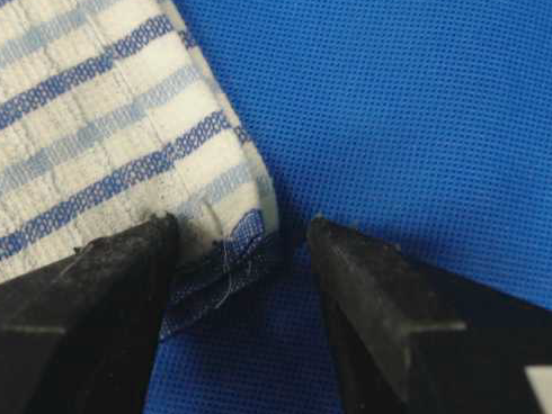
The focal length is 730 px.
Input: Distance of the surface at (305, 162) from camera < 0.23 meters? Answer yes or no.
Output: Yes
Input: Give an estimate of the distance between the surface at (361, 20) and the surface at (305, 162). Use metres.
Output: ~0.039 meters
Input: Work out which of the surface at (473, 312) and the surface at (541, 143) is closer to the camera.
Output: The surface at (473, 312)
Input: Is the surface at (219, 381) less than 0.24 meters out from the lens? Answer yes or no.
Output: Yes
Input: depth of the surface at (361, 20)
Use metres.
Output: ~0.183 meters
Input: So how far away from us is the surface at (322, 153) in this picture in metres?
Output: ~0.176 meters
